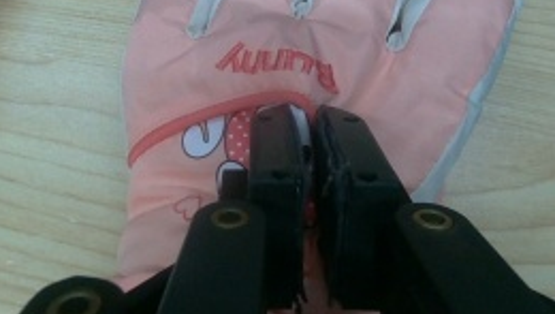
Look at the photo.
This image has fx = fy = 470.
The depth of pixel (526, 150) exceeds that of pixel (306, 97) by 0.043 m.
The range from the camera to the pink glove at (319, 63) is 0.119 m.
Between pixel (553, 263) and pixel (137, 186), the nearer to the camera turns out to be pixel (137, 186).
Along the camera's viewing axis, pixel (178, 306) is 0.056 m out.
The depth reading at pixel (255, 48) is 0.116 m.
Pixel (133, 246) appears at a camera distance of 0.106 m.
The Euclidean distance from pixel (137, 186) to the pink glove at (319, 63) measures 0.055 m.
